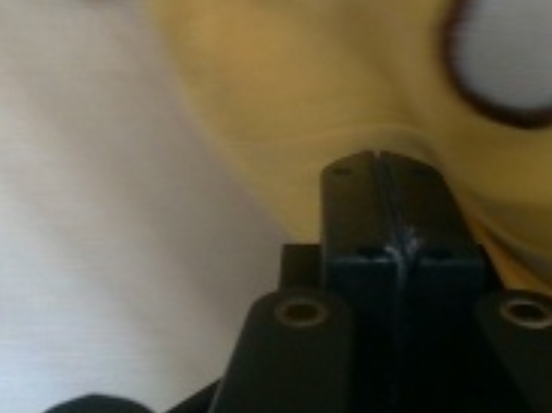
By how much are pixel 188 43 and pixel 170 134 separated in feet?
0.06

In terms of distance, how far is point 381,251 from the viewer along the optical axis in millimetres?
79

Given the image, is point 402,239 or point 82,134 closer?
point 402,239

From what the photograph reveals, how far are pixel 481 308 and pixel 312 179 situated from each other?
1.68 inches

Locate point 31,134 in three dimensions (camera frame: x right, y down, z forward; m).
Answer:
(-0.046, -0.014, 0.125)

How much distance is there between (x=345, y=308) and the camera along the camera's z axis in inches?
2.92

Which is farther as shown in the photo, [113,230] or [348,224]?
[113,230]

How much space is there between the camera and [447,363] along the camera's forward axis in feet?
0.26

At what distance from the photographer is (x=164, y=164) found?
12.8 cm

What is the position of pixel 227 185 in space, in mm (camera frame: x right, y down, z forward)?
(-9, -4, 124)

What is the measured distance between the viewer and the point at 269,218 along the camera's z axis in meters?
0.12

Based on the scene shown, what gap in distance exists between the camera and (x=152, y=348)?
0.13 metres

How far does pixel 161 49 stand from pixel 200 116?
0.053 ft

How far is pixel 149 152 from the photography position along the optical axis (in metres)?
0.13

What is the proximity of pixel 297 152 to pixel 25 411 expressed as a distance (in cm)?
6.8

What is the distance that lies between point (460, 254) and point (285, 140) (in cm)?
4.1

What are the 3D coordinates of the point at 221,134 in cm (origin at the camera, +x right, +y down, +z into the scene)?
(-1.0, -1.3, 12.2)

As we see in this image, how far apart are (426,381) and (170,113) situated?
7.3 centimetres

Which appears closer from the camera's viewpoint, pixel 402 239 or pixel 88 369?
pixel 402 239

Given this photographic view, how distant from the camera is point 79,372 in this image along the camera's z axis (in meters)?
0.12

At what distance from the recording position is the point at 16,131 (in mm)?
124
